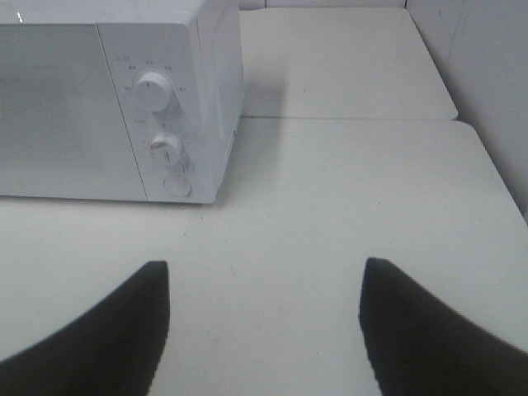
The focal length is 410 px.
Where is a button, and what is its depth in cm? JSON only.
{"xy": [176, 185], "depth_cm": 53.5}
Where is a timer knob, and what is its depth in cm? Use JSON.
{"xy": [153, 87], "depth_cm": 42.8}
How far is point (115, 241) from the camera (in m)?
0.523
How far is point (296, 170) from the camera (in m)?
0.619
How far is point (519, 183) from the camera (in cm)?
58.4
